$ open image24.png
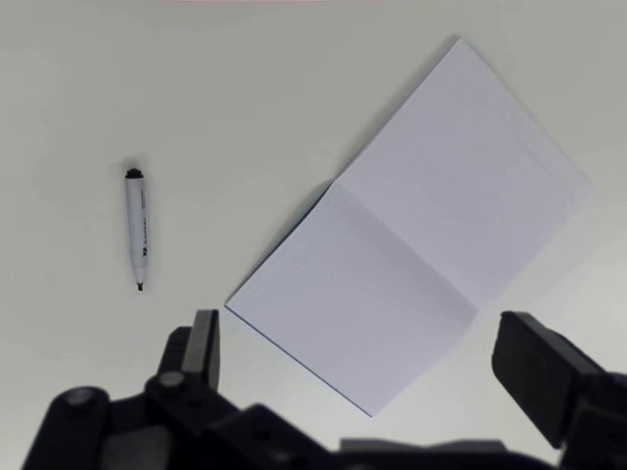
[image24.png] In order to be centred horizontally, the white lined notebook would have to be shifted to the left.
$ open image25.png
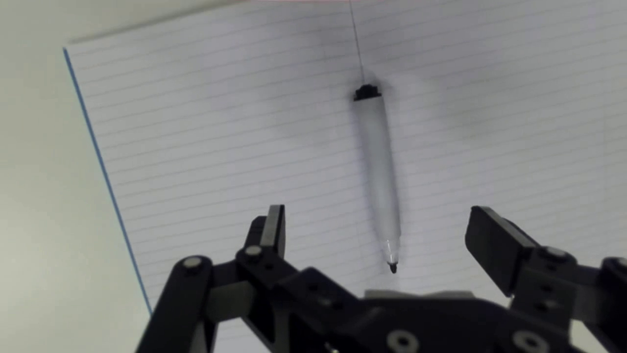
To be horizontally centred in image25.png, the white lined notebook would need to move right.
